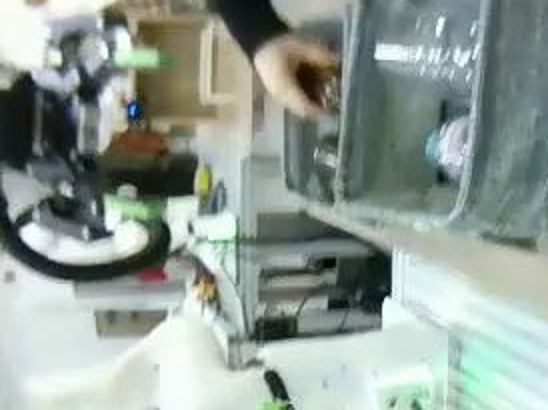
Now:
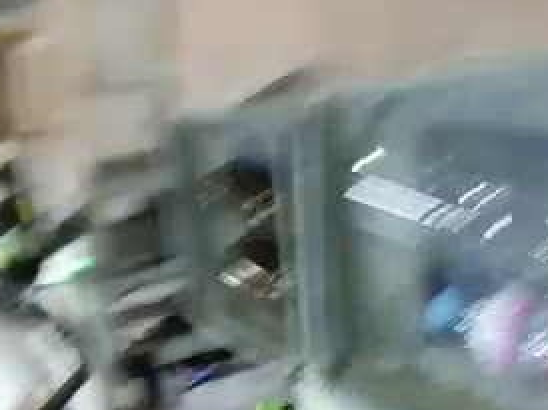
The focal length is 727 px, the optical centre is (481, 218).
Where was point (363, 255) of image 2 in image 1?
[397, 107]
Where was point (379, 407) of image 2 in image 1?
[370, 209]
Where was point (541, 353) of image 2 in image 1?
hidden
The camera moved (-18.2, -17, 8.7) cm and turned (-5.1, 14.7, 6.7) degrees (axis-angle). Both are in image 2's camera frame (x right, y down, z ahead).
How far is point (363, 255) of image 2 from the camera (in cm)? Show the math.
Same point in image 1: (397, 107)
Lens distortion: small
Corrected for the turn = (397, 107) rotated by (5.1, -14.7, -6.7) degrees = (177, 52)
Disparity in y = 52 − 255 = -203 px
Pixels from centre = 52 − 218 = -166 px
Depth = (focal length × move down − pixels from centre × move ahead) / disparity = (727 × (-17) − (-166) × 8.7) / (-203) = (-12359 − (-1444.2)) / (-203) = -10914.8 / (-203) = 53.8 cm
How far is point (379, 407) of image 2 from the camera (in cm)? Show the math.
Same point in image 1: (370, 209)
Lens distortion: too large to triangulate
Depth by eye ≈ 48.5 cm
